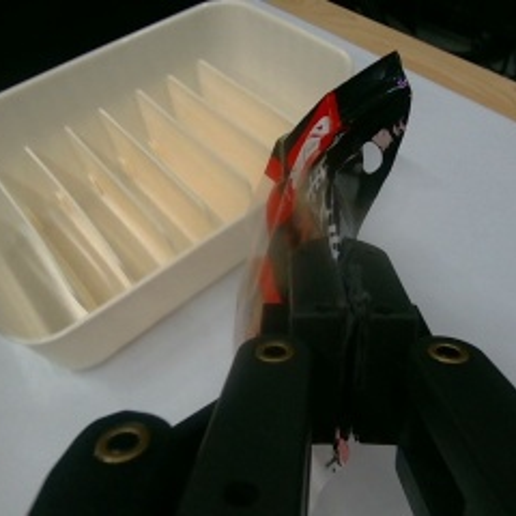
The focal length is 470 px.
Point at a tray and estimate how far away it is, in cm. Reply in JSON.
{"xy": [102, 345], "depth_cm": 24.4}
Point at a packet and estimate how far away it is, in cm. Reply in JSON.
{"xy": [338, 151], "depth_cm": 11.4}
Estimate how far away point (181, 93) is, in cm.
32.4
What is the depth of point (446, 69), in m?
0.448
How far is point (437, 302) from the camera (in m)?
0.271
